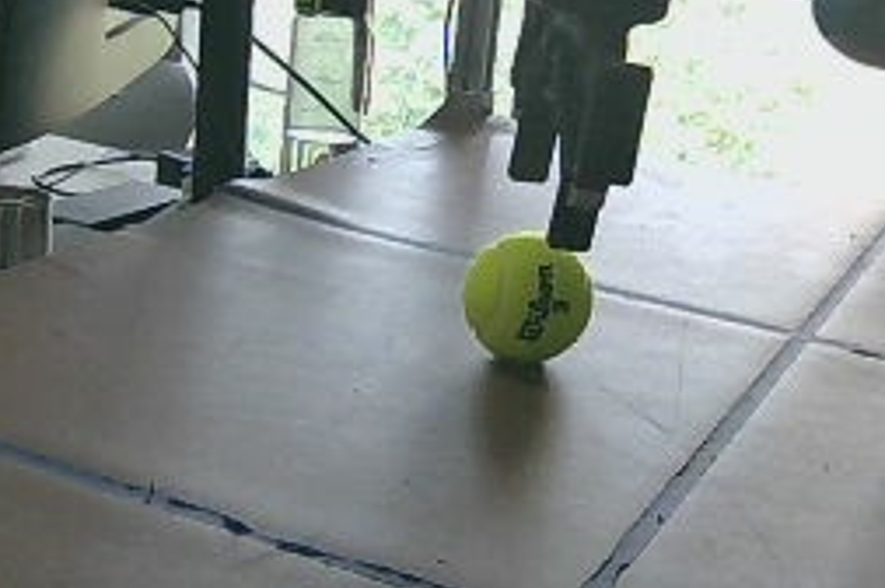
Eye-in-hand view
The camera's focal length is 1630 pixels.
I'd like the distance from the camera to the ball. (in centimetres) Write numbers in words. Eighty-two centimetres
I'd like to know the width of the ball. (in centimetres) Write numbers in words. Six centimetres
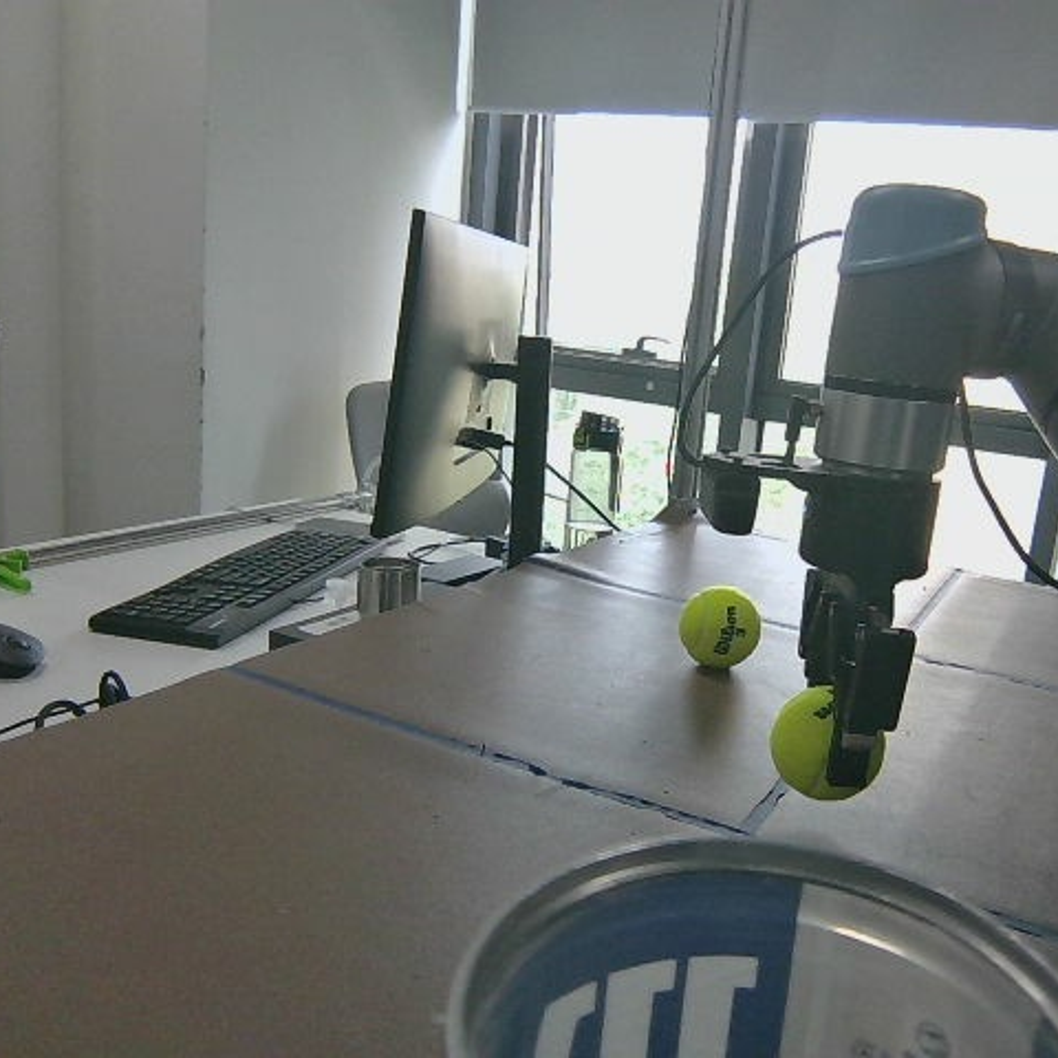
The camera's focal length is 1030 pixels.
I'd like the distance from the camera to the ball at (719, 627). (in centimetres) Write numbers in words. Eighty-two centimetres
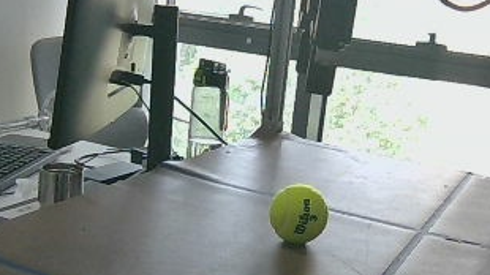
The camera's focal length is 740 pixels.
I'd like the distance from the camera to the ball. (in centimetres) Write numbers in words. Eighty-two centimetres
